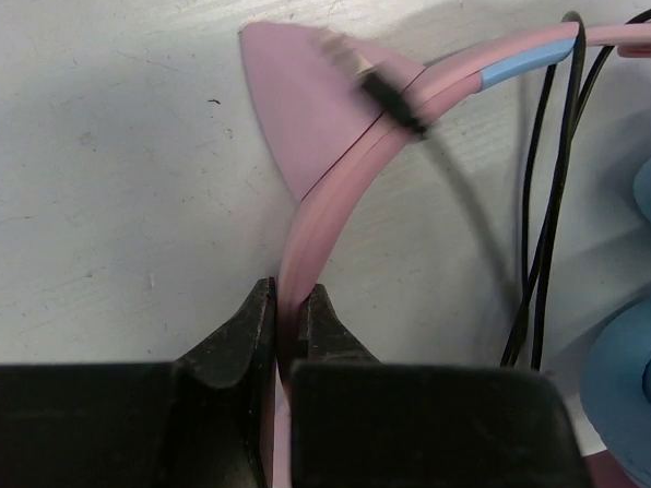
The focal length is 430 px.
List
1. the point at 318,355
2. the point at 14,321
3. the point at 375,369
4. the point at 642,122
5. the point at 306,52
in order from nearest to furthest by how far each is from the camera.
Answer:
the point at 375,369 → the point at 318,355 → the point at 306,52 → the point at 14,321 → the point at 642,122

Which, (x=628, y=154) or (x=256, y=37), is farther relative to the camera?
(x=628, y=154)

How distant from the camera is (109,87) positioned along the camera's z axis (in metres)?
0.12

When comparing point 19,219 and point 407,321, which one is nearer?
point 19,219

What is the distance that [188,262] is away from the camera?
141 mm

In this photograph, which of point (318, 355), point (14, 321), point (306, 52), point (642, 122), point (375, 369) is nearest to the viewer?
point (375, 369)

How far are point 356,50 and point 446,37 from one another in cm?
3.5

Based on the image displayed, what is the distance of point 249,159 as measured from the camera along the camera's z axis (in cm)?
13.3

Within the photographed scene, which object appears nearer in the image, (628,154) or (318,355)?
(318,355)

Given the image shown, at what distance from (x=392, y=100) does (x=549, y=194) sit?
87 mm

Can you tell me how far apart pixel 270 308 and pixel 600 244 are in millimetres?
138

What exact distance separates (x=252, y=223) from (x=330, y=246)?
34 mm

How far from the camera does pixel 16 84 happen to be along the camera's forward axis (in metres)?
0.11

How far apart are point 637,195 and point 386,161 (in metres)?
0.11

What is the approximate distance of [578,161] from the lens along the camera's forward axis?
15.8cm

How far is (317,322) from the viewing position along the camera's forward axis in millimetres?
104

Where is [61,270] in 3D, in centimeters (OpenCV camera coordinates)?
(-8.4, 0.8, 13.3)

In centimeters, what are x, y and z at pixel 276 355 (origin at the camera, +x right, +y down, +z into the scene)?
(-1.4, 3.3, 12.7)

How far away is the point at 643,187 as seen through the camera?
151 millimetres

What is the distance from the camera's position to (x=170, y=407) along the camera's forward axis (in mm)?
42

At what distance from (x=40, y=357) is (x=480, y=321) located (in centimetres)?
16.4

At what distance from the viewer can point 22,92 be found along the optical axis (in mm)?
113

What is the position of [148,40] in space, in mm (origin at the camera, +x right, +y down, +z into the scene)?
(-49, -56, 115)
